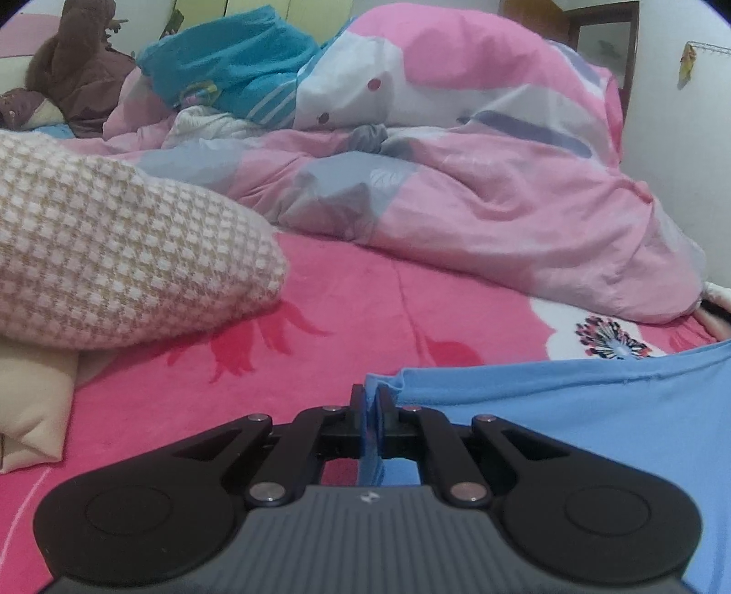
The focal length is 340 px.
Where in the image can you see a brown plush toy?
(78, 64)

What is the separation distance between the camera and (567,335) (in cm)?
32.7

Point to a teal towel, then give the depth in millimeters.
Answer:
[229, 60], 407 millimeters

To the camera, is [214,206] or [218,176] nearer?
[214,206]

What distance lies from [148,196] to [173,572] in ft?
0.74

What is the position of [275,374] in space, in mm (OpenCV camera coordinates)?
(-63, 42, 224)

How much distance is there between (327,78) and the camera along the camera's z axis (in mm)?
434

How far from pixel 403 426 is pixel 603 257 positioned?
0.44 metres

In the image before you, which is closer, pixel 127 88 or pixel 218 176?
pixel 218 176

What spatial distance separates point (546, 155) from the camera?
440 millimetres

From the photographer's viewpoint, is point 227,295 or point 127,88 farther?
point 127,88

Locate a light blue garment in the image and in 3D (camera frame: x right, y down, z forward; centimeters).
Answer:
(594, 411), at (16.0, 7.0, 19.4)

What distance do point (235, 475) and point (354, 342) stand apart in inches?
7.86

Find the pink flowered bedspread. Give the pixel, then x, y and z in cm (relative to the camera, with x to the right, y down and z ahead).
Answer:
(357,302), at (-1.0, -0.9, 31.3)

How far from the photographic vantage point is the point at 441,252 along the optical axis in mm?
376

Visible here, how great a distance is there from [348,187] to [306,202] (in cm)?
5.6

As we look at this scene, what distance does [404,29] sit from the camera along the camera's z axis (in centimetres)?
42.0

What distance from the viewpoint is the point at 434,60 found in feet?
1.42

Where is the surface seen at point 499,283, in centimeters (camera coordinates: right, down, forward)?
(15.5, -3.4, 38.1)

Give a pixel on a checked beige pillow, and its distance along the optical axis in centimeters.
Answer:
(114, 256), 17.2 centimeters

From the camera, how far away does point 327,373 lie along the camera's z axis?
233 millimetres

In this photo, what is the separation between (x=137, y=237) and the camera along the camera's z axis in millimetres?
183
